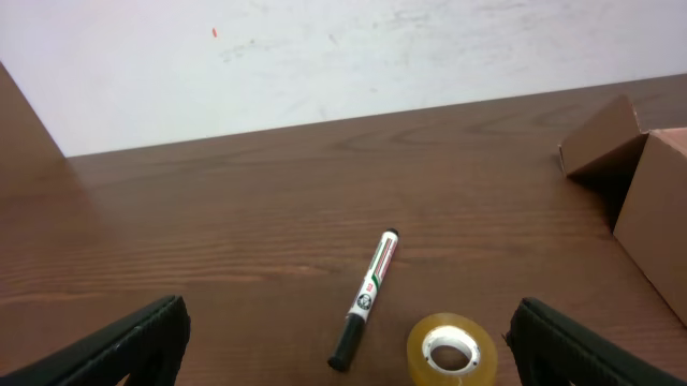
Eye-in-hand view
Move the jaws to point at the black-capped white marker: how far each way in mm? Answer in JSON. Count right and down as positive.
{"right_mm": 9, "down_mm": 124}
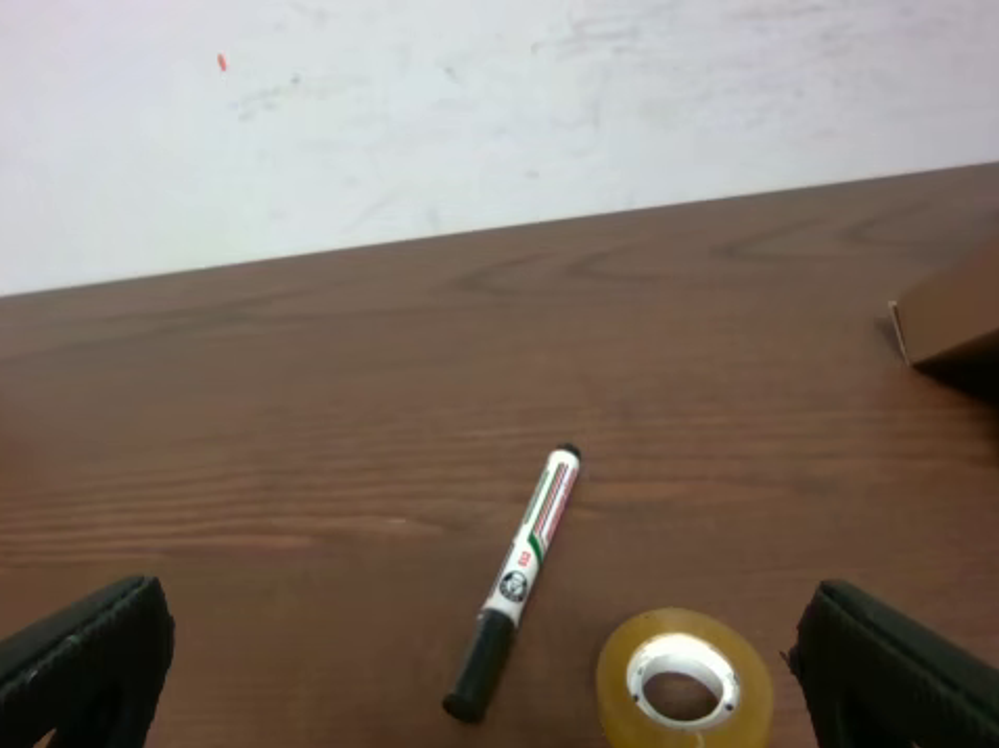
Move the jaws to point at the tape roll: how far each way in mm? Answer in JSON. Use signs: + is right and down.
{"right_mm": 67, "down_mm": 111}
